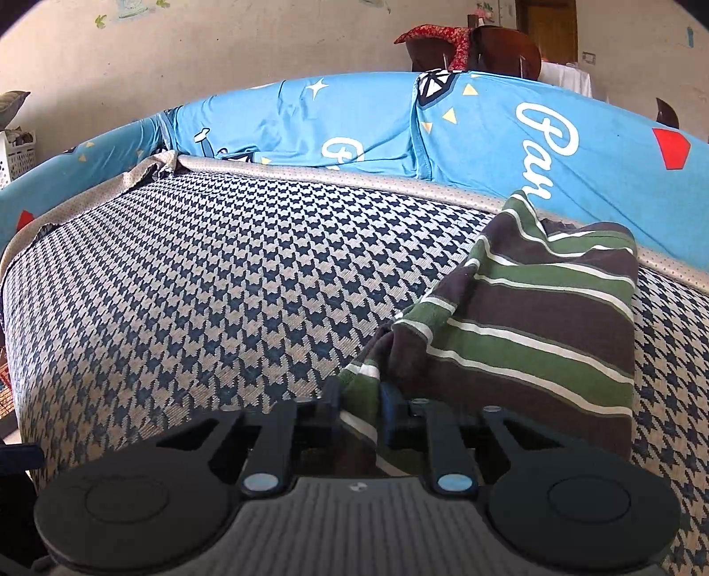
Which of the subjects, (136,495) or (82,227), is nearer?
(136,495)

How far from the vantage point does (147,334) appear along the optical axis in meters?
0.241

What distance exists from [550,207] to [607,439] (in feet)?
0.982

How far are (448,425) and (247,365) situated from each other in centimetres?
16.6

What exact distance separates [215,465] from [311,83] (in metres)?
0.584

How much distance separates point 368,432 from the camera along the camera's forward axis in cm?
12.7

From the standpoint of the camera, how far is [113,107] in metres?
0.831

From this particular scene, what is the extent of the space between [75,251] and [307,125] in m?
0.450

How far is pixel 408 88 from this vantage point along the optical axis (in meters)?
0.383

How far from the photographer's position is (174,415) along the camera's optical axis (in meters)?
0.176

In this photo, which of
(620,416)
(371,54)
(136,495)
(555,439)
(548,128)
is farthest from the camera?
(371,54)

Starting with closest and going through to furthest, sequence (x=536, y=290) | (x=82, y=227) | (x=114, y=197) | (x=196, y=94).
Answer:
(x=536, y=290)
(x=82, y=227)
(x=114, y=197)
(x=196, y=94)

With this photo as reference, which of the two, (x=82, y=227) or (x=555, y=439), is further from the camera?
(x=82, y=227)

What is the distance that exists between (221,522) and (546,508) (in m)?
0.056

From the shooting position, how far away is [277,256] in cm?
31.6

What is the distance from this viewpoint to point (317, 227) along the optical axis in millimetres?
352

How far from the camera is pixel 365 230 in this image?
0.336 metres

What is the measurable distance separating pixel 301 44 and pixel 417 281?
1.542 meters

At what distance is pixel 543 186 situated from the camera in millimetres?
336

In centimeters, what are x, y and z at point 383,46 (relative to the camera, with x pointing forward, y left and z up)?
(141.3, -14.6, 145.6)

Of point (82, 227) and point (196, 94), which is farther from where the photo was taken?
point (196, 94)

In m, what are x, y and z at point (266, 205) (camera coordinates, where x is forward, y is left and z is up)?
(0.422, 0.122, 0.139)

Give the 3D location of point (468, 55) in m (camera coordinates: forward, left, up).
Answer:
(1.092, -0.494, 1.125)
